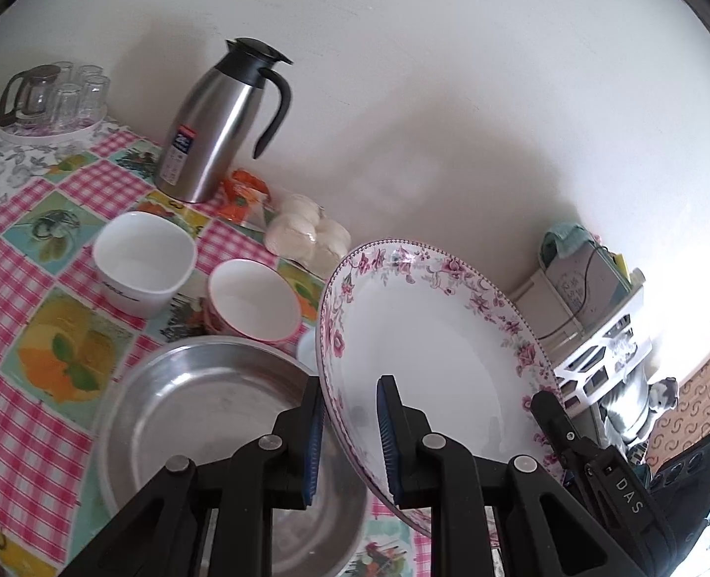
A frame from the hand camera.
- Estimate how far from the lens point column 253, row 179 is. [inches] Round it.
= 20
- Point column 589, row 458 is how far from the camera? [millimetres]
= 107
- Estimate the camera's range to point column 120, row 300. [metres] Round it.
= 0.23
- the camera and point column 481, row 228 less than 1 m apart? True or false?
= true
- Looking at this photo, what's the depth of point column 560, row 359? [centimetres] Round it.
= 52
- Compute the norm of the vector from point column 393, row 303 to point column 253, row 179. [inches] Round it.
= 18
